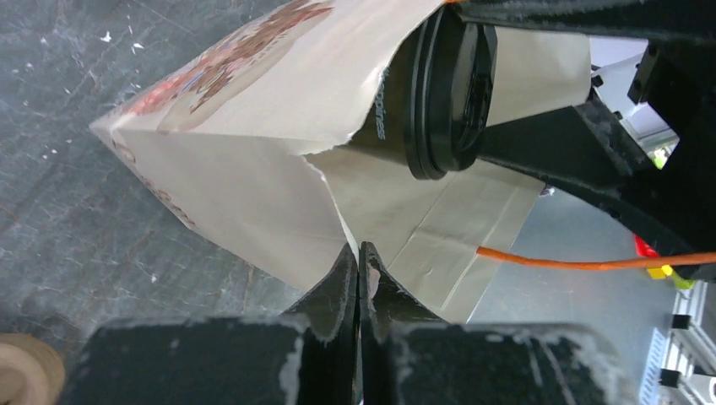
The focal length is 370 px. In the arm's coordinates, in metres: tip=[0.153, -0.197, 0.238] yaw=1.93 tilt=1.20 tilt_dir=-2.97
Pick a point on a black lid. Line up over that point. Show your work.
Black lid: pixel (456, 46)
Where the gripper would land: (256, 282)
Error right in the picture ≈ 0.020 m
Error up in the picture ≈ 0.073 m
Picture right, in the arm's axes = (cos(yaw), sin(yaw)) = (cos(1.93), sin(1.93)) = (-0.352, 0.936)
Picture up, in the arm's axes = (-sin(yaw), cos(yaw)) = (-0.936, -0.352)
Move = error right × picture right + error up × picture up = 0.020 × (-0.352, 0.936) + 0.073 × (-0.936, -0.352) = (-0.075, -0.007) m
New position = tip + move = (0.153, -0.197) + (-0.075, -0.007) = (0.078, -0.204) m
Distance to move = √((-0.075)² + (-0.007)²) = 0.075 m
Lined up before moving (within 0.02 m)? 0.075 ≥ 0.02, so no
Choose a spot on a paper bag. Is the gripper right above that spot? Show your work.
Paper bag: pixel (264, 103)
Where the gripper would land: (256, 282)
Error right in the picture ≈ -0.046 m, after correcting for the viewing angle (in raw pixels, the point is right of the landing spot)
Error up in the picture ≈ 0.042 m
Picture right, in the arm's axes = (cos(yaw), sin(yaw)) = (cos(1.93), sin(1.93)) = (-0.352, 0.936)
Picture up, in the arm's axes = (-sin(yaw), cos(yaw)) = (-0.936, -0.352)
Move = error right × picture right + error up × picture up = -0.046 × (-0.352, 0.936) + 0.042 × (-0.936, -0.352) = (-0.023, -0.058) m
New position = tip + move = (0.153, -0.197) + (-0.023, -0.058) = (0.130, -0.255) m
Distance to move = √((-0.023)² + (-0.058)²) = 0.062 m
Lined up (within 0.02 m)? 0.062 ≥ 0.02, so no
